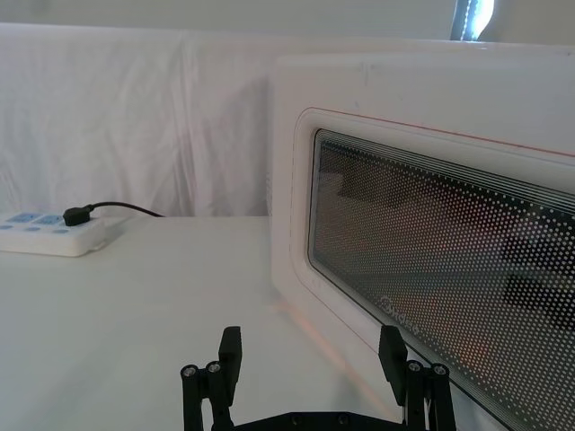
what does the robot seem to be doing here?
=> It looks like the open, empty gripper is positioned near a microwave, maybe to work its door, but the exact task isn't clear.
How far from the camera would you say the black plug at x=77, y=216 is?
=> Close to 0.492 m.
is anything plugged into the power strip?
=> Yes, there's a plug in it.
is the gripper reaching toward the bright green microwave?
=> The microwave is white, not green.
